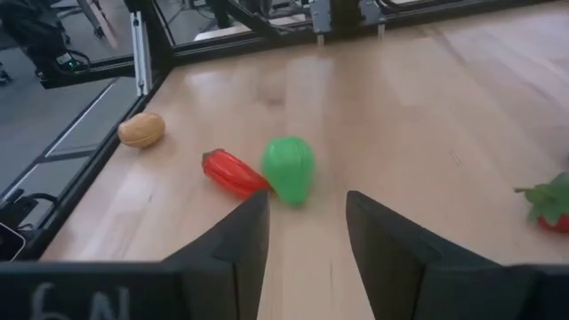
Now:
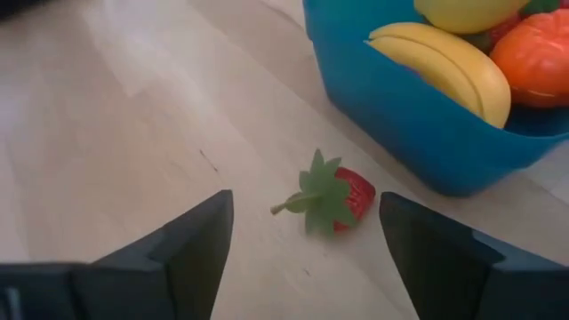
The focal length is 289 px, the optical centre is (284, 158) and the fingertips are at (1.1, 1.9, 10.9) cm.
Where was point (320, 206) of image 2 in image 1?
[552, 204]
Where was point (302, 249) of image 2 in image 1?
[518, 230]
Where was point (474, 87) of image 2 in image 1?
out of view
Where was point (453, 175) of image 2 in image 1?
out of view
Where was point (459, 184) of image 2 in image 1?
out of view
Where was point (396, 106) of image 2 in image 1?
out of view
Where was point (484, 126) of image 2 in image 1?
out of view
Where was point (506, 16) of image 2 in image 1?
out of view
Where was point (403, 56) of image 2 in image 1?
out of view
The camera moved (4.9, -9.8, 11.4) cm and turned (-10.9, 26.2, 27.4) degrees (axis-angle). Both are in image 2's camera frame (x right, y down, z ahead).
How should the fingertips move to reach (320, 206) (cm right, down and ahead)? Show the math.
Match in image 1: (552, 204)
Lens distortion: small
With the camera's turn undone = (552, 204) rotated by (10.9, -26.2, -27.4) degrees = (359, 72)
Shift in y = 72 - 206 = -134 px
Pixels from centre = 72 - 158 = -86 px
Depth = (focal length · move down - pixels from centre · move ahead) / shift = (289 · (-9.8) - (-86) · 11.4) / (-134) = (-2832.2 - (-980.4)) / (-134) = -1851.8 / (-134) = 13.8 cm
Right of the camera = (x - centre x) · depth / focal length = (320 - 284) · 13.8 / 289 = 1.7 cm
Down from the camera = (y - centre y) · depth / focal length = (206 - 158) · 13.8 / 289 = 2.3 cm
Offset = (right, down, depth) - fingertips = (1.7, 2.3, 13.8) - (1.1, 1.9, 10.9) = (0.6, 0.4, 2.9) cm
If I closed now, would that point be between the fingertips? no
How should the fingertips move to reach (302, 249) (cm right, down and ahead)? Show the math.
Match in image 1: (518, 230)
Lens distortion: small
With the camera's turn undone = (518, 230) rotated by (10.9, -26.2, -27.4) degrees = (347, 102)
Shift in y = 102 - 249 = -147 px
Pixels from centre = 102 - 158 = -56 px
Depth = (focal length · move down - pixels from centre · move ahead) / shift = (289 · (-9.8) - (-56) · 11.4) / (-147) = (-2832.2 - (-638.4)) / (-147) = -2193.8 / (-147) = 14.9 cm
Right of the camera = (x - centre x) · depth / focal length = (302 - 284) · 14.9 / 289 = 0.9 cm
Down from the camera = (y - centre y) · depth / focal length = (249 - 158) · 14.9 / 289 = 4.7 cm
Offset = (right, down, depth) - fingertips = (0.9, 4.7, 14.9) - (1.1, 1.9, 10.9) = (-0.2, 2.8, 4.0) cm
If I closed now, would that point be between the fingertips? no
